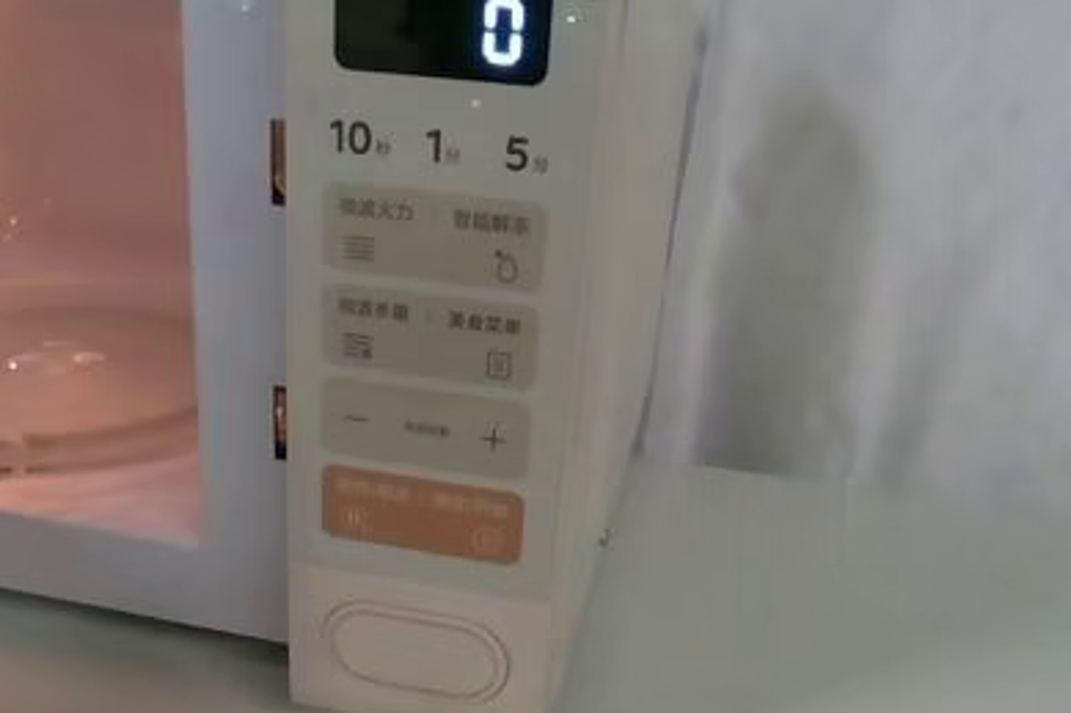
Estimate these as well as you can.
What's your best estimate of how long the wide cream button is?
5.8cm
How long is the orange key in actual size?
5.8cm
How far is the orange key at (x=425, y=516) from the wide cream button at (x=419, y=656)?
4.8cm
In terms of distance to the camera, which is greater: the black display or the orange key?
the orange key
